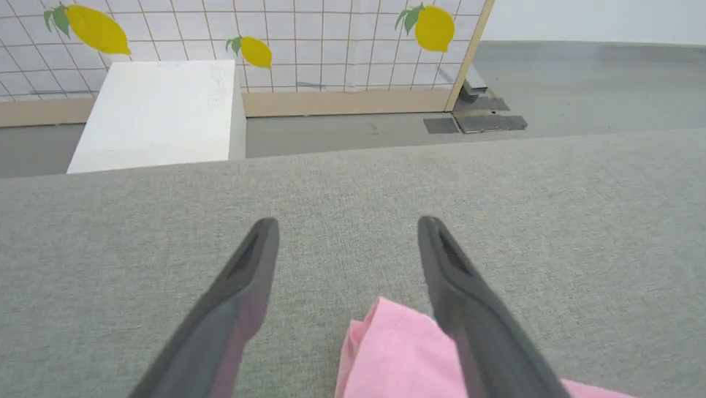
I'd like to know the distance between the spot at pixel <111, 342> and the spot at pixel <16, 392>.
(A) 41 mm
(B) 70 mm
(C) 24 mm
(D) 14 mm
A
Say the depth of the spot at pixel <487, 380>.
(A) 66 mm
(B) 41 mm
A
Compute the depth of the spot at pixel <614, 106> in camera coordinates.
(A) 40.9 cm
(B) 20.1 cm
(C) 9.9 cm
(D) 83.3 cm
D
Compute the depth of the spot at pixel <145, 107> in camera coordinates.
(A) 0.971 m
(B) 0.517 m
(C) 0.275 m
B
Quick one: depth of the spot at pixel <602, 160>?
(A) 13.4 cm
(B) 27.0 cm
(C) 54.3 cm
B
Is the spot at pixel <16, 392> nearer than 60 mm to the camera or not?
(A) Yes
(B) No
B
